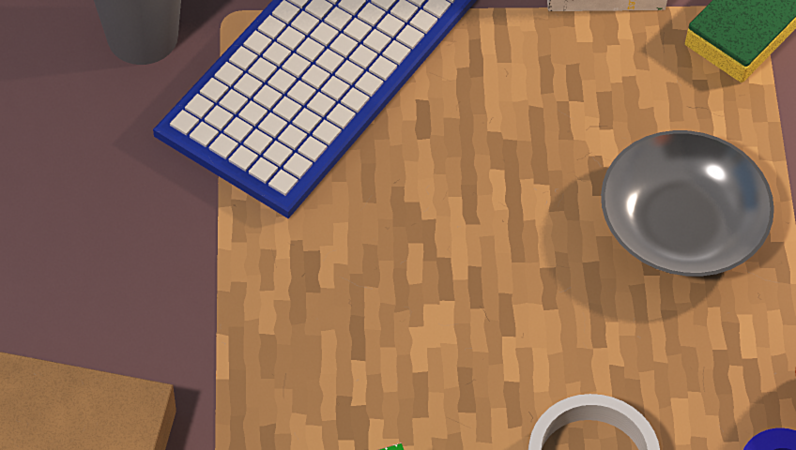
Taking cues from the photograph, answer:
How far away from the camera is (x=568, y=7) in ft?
5.92

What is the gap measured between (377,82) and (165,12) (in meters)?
0.17

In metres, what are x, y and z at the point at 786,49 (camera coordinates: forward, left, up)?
(1.796, -0.314, 0.142)

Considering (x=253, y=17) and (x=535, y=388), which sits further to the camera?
(x=253, y=17)

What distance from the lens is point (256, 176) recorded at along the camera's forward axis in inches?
66.78

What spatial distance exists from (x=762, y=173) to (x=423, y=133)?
10.41 inches

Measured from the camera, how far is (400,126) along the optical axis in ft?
5.72

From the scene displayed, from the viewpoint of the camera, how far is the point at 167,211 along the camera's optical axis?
169.8cm

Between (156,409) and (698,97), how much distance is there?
514 mm

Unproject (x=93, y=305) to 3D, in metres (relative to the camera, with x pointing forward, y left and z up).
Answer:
(1.653, 0.227, -0.060)

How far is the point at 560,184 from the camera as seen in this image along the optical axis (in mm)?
1720

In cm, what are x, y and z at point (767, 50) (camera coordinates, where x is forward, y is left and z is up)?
(177.3, -29.5, 14.0)

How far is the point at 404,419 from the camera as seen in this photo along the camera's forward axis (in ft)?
5.28

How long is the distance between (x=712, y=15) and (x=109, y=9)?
1.571 feet

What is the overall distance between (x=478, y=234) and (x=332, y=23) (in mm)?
219

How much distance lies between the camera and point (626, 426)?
159.8cm

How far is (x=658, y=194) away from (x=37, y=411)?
0.50 meters

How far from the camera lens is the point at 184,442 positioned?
1.59m

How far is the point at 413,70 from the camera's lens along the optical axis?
1765 millimetres

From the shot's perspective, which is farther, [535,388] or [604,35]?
[604,35]
